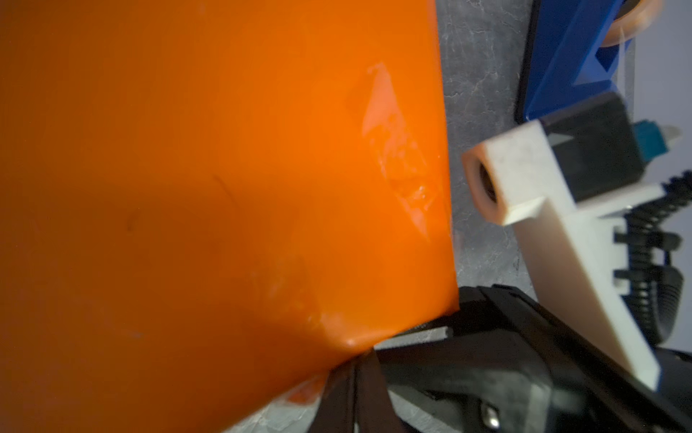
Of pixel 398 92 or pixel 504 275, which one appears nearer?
pixel 398 92

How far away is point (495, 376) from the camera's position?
0.260 ft

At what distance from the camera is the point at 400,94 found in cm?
6.8

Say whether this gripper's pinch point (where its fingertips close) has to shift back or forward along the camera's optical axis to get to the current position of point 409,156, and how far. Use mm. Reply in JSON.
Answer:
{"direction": "back", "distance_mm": 19}

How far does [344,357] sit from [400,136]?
67 millimetres

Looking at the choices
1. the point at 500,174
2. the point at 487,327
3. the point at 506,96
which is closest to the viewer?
the point at 500,174

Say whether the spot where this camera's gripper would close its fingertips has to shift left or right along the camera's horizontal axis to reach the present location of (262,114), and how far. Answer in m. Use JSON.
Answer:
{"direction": "left", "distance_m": 0.019}

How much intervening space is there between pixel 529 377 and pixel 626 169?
0.07 meters

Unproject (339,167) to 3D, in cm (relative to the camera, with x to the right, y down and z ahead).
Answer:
(-0.3, -1.1, 6.4)

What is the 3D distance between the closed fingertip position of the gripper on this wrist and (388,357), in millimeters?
17

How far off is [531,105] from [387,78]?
251 millimetres

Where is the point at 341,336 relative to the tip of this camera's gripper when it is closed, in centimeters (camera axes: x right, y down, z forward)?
(-0.2, -1.5, -1.7)

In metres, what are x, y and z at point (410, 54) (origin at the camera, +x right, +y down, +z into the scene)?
(0.017, -0.041, 0.068)

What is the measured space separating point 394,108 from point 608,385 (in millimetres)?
103

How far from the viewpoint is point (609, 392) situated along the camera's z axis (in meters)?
0.07

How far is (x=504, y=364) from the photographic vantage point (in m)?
0.08

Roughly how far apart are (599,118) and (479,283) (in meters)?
0.18

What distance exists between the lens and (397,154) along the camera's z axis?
7.1 cm

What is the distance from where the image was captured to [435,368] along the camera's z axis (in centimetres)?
8.7

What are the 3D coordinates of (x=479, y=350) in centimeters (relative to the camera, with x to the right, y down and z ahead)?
(4.7, 4.6, 8.8)

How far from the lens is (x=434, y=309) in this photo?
0.306ft

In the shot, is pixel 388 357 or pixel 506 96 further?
pixel 506 96

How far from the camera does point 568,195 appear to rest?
0.267 feet

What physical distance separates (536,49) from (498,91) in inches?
2.42

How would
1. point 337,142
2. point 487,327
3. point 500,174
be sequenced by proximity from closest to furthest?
point 337,142, point 500,174, point 487,327

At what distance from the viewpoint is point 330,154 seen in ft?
0.20

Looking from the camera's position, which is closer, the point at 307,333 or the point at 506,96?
the point at 307,333
